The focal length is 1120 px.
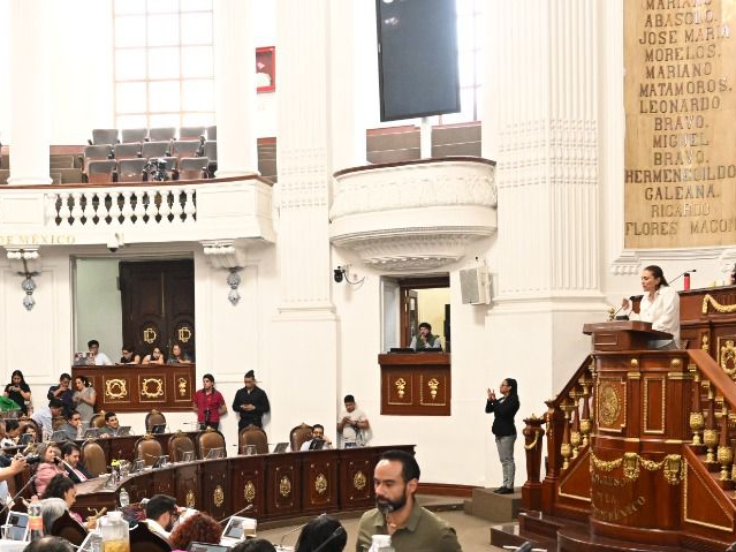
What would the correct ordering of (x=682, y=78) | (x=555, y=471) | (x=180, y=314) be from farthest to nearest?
(x=180, y=314)
(x=682, y=78)
(x=555, y=471)

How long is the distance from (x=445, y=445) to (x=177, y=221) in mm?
5319

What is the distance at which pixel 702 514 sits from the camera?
8805mm

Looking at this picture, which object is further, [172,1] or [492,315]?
[172,1]

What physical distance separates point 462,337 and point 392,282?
1.55 m

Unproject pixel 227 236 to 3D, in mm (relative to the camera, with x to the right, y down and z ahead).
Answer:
(-2146, -584, 17051)

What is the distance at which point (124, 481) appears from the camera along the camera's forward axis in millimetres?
9655

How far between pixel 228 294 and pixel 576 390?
25.3 feet

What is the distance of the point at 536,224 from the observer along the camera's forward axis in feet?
50.3

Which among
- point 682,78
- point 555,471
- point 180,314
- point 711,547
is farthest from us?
point 180,314

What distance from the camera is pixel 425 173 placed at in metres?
15.7

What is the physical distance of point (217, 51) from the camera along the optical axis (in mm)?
17928

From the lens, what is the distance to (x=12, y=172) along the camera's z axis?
1744 centimetres

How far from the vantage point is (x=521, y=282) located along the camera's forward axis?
15.5m

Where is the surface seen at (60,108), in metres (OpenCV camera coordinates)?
(-5.52, -2.99, 20.03)

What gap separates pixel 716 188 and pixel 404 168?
3983 mm

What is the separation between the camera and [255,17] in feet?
62.1

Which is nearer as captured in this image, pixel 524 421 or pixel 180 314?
pixel 524 421

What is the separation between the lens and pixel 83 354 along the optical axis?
714 inches

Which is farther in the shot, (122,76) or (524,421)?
(122,76)

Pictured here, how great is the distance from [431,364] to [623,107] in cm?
428

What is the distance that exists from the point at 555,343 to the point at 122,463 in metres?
6.30

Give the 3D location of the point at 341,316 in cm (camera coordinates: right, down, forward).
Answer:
(-41, 61, 1685)
